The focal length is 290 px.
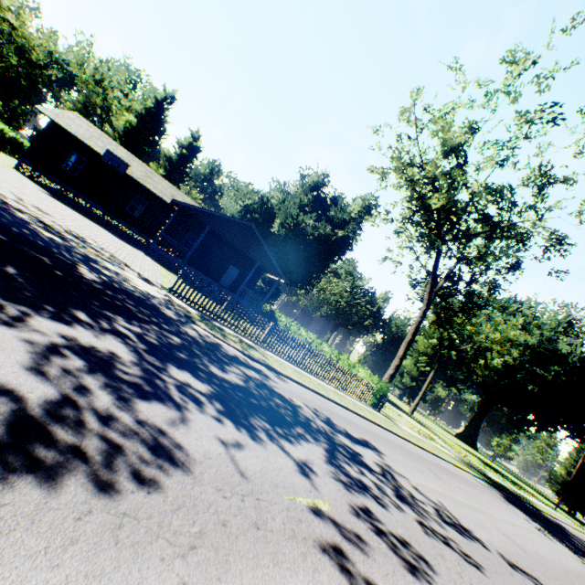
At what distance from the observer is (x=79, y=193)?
22859mm

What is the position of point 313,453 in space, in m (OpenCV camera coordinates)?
(0.39, 3.09, 5.59)

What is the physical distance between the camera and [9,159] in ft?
88.0

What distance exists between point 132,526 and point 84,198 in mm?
27591

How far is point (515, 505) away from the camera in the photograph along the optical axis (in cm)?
1752

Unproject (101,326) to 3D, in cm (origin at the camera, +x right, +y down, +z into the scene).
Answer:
(-330, 59, 506)

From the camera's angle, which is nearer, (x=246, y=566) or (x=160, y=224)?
(x=246, y=566)

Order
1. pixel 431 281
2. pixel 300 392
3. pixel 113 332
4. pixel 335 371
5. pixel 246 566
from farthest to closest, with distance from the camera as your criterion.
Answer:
pixel 431 281 > pixel 335 371 > pixel 300 392 > pixel 113 332 > pixel 246 566

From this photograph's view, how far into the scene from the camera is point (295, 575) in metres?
2.67

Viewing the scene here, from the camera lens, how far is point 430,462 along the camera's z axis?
510 inches

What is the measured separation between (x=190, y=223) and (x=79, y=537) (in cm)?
2739

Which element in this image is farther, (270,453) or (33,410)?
(270,453)

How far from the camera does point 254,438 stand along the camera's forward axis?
4695 millimetres

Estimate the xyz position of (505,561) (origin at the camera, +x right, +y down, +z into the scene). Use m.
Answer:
(4.81, 6.06, 6.59)

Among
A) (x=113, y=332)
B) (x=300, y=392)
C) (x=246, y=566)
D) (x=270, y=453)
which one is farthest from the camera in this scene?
(x=300, y=392)

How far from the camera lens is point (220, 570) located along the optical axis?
2268mm

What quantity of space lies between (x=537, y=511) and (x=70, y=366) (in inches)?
1291

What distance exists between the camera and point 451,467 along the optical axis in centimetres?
1584

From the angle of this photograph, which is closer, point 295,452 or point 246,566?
point 246,566

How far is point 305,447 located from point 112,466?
3908 millimetres

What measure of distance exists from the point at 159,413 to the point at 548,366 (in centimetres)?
6611

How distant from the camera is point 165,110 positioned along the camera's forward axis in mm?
54125

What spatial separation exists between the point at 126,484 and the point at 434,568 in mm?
4667
